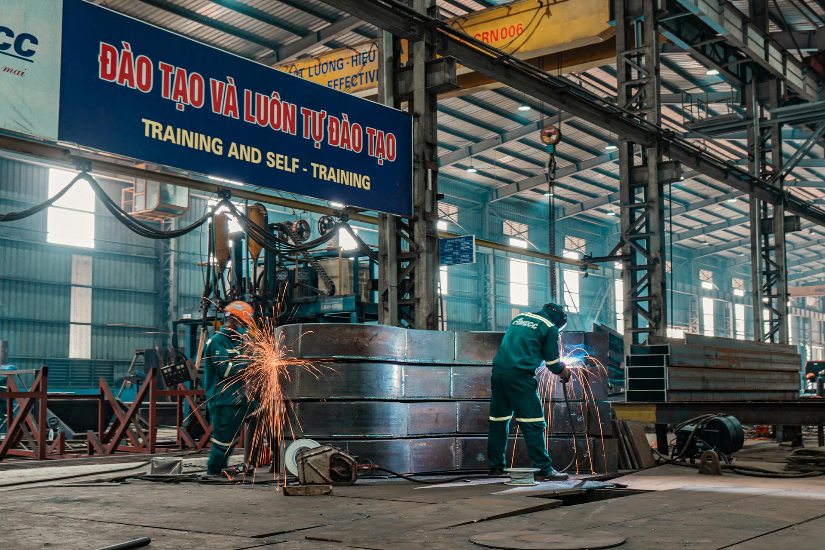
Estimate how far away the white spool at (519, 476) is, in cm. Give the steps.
Edge pixels: (503, 482), (540, 482)
Physical span ≈ 28.8 cm
Span in pixels = 540 − 503 = 37 px
Focal length ≈ 840 px
Distance from the camera = focal length × physical span / span in pixels = 840 × 28.8 / 37 = 653.8 cm
